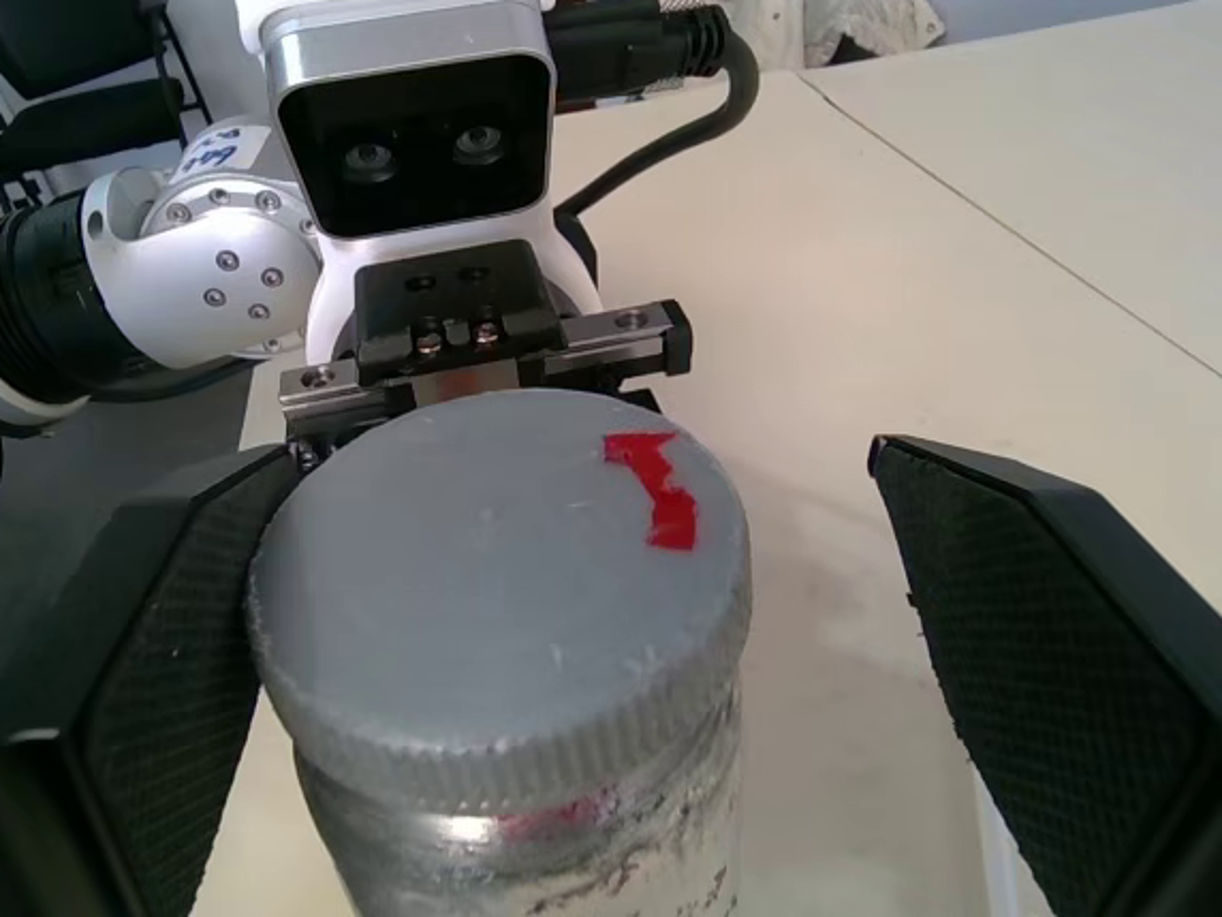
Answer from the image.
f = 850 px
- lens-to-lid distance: 7.4 cm
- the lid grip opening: 4.4 cm
